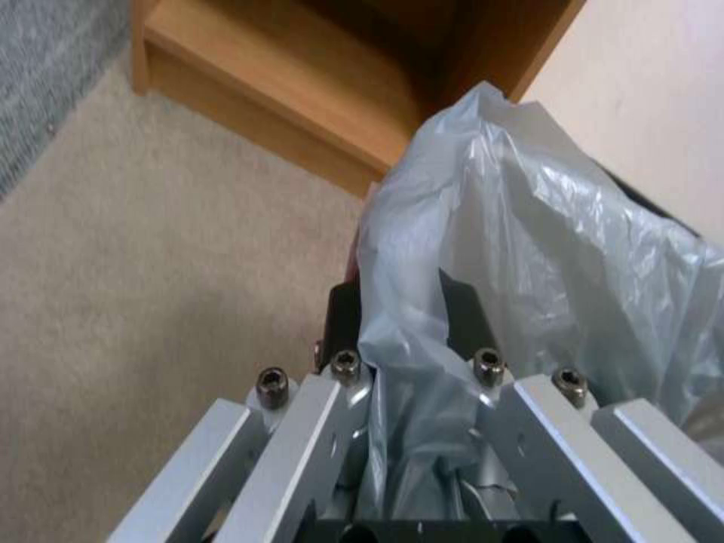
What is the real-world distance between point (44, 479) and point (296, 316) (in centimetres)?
21.3

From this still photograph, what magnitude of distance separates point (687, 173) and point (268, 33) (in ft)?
3.22

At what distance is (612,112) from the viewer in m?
0.78

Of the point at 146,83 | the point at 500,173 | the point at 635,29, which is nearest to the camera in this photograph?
the point at 500,173

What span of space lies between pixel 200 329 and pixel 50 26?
31.8cm

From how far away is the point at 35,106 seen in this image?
0.35m

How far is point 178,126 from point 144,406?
0.792 ft

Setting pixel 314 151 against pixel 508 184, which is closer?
pixel 508 184

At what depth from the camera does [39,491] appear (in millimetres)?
238

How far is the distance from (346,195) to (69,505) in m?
0.36

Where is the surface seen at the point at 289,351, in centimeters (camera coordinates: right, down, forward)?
(-7.2, 6.0, 36.6)

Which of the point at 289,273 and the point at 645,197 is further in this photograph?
the point at 645,197

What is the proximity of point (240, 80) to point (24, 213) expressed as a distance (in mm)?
213

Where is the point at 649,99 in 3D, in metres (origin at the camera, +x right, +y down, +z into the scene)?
(0.599, -0.270, 0.758)

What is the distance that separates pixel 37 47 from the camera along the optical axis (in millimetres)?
381

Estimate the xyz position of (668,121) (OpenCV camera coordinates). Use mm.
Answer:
(661, -244, 786)

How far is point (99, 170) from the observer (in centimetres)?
35.2

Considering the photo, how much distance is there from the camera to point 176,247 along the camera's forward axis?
353mm

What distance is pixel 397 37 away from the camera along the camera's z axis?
0.59 meters

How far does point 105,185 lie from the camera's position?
1.142 feet

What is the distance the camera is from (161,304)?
32.5cm

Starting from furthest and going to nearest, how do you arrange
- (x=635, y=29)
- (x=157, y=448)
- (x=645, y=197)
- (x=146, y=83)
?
(x=645, y=197)
(x=635, y=29)
(x=146, y=83)
(x=157, y=448)

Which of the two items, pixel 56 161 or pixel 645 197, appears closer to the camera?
pixel 56 161
